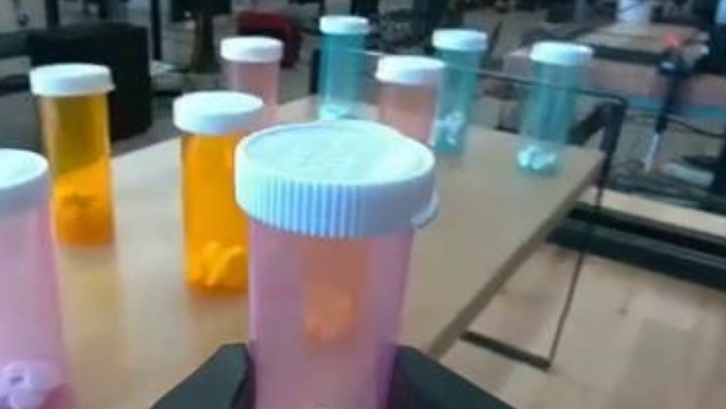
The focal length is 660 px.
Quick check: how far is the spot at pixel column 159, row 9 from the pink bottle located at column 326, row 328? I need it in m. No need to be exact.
4.63 meters

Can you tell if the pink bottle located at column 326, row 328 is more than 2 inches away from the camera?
yes

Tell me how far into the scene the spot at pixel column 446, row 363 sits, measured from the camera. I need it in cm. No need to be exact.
44 centimeters

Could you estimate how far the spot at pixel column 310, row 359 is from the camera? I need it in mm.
94 millimeters

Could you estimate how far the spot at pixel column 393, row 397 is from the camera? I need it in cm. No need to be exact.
10 centimeters

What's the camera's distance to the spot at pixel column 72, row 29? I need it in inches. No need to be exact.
121 inches

